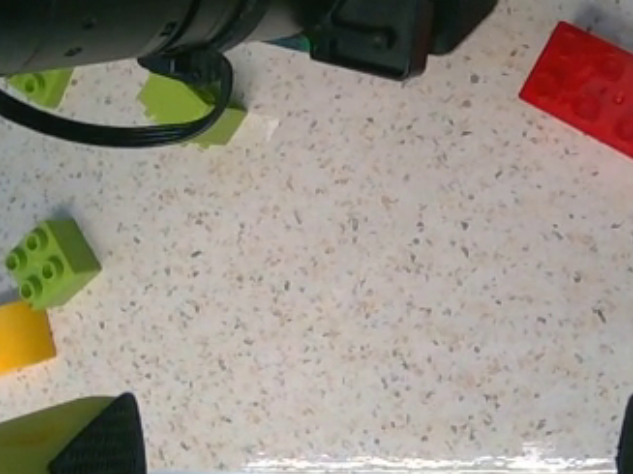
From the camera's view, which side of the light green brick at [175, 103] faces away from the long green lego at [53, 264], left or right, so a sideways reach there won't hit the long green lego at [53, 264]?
Right.
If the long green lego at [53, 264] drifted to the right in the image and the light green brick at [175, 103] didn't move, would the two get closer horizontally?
Yes.
